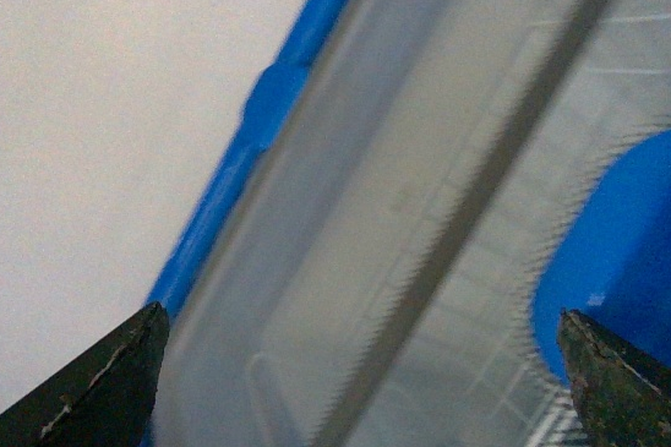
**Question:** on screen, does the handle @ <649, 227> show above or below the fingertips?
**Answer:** Above.

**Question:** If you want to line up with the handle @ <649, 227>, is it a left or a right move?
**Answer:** Right.

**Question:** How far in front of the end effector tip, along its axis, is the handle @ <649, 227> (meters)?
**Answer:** 0.006m.

